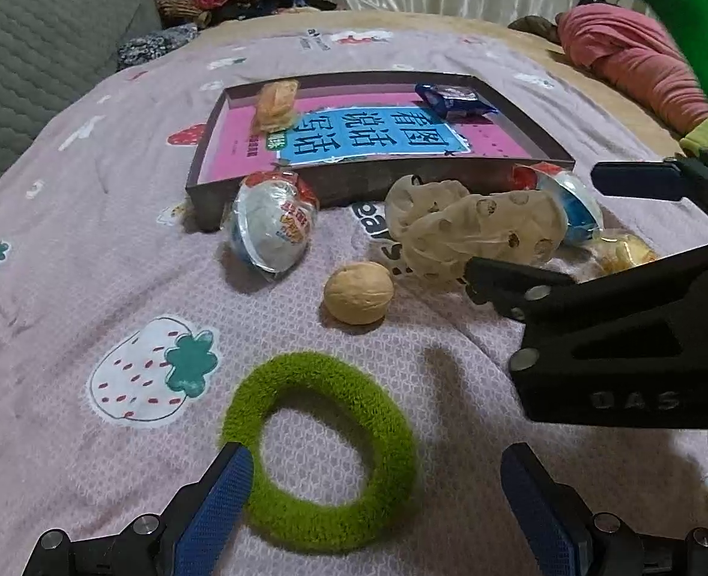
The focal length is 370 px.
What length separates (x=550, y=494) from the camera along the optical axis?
0.074m

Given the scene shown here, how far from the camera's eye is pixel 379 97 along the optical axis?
403 millimetres

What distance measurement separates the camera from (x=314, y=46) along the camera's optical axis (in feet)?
1.950

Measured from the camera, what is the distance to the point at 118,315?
18.6 cm

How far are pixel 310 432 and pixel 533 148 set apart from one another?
12.73 inches

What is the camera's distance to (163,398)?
0.498ft

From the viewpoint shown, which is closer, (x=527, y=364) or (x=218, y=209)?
(x=527, y=364)

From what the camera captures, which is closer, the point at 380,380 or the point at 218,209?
the point at 380,380

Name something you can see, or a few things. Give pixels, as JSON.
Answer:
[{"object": "green ring", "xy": [320, 453]}]

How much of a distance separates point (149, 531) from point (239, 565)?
0.057 meters

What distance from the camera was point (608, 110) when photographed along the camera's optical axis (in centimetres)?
49.3

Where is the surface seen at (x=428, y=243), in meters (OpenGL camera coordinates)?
(0.035, 0.021, -0.172)

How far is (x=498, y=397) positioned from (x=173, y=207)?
0.261 meters

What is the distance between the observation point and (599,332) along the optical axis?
7.5 centimetres

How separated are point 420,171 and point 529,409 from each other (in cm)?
20.5

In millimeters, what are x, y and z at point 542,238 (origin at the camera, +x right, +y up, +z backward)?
(88, 26, -159)

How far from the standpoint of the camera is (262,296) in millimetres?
196
